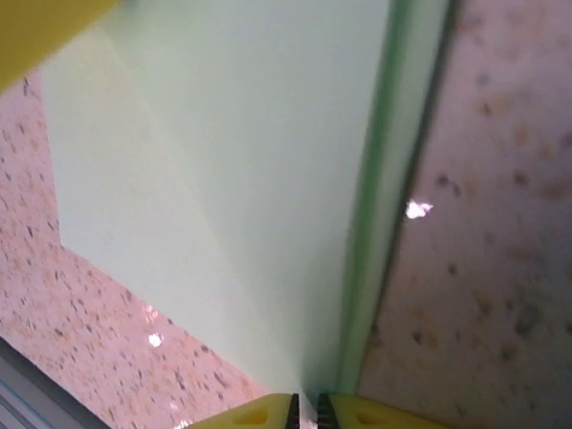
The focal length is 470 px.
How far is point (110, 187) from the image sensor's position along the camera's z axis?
0.369 ft

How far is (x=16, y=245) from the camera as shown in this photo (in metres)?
0.16

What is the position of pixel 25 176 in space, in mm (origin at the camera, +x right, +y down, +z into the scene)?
(-74, -11, 137)

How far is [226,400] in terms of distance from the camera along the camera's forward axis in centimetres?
11.2

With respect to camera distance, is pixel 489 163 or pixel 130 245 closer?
pixel 489 163

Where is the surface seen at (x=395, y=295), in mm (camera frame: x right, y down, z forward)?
(17, 13, 73)

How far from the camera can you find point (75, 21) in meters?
0.08

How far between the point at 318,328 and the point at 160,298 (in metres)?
0.05

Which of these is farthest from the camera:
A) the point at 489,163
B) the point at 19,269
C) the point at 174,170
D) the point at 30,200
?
the point at 19,269

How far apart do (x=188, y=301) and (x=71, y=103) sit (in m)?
0.05

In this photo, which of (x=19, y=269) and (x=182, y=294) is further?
(x=19, y=269)

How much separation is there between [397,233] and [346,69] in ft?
0.08

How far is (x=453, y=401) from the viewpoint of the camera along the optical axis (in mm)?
72

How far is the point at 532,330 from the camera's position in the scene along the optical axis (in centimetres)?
6.1

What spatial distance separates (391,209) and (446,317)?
0.02 m

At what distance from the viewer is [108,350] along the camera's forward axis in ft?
0.47

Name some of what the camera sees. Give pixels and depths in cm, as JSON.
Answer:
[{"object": "blurred yellow block", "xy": [3, 19], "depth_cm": 6.6}]

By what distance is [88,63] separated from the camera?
0.333ft
